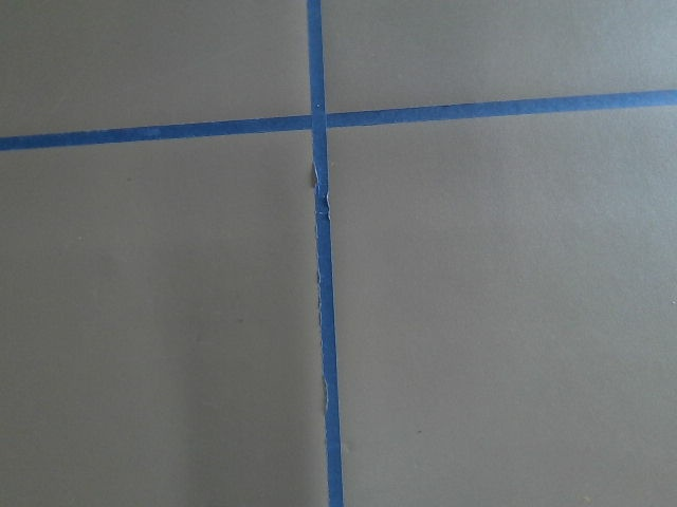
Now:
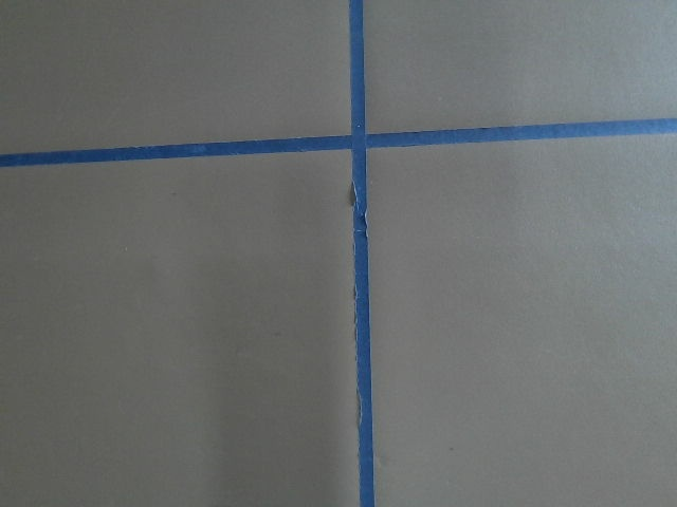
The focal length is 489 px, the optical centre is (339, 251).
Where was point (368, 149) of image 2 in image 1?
[328, 129]
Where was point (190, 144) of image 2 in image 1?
[144, 127]
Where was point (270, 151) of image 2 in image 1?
[227, 133]
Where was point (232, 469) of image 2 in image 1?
[196, 461]
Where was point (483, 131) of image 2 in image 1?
[445, 108]
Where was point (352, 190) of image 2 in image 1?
[313, 172]
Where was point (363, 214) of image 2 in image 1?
[325, 197]
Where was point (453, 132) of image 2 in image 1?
[414, 110]
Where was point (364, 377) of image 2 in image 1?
[329, 362]
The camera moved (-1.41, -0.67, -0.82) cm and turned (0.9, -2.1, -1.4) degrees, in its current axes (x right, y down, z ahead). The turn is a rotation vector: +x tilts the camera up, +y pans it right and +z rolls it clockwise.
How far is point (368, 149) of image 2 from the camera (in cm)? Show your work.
In image 1: (328, 129)
Lens distortion: small
Without the rotation = (328, 129) rotated by (-0.9, 2.1, 1.4) degrees = (349, 137)
Parallax in x = 349 - 368 = -19 px
Pixels from centre = 349 - 339 = 10 px
Depth = (focal length * move right - pixels from centre * move ahead) / parallax = (489 * (-1.41) - 10 * (-0.82)) / (-19) = (-689.49 - (-8.2)) / (-19) = -681.29 / (-19) = 35.9 cm
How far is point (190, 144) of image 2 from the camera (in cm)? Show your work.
In image 1: (144, 127)
Lens distortion: small
Without the rotation = (144, 127) rotated by (-0.9, 2.1, 1.4) degrees = (168, 132)
Parallax in x = 168 - 190 = -22 px
Pixels from centre = 168 - 339 = -171 px
Depth = (focal length * move right - pixels from centre * move ahead) / parallax = (489 * (-1.41) - (-171) * (-0.82)) / (-22) = (-689.49 - 140.22) / (-22) = -829.71 / (-22) = 37.7 cm
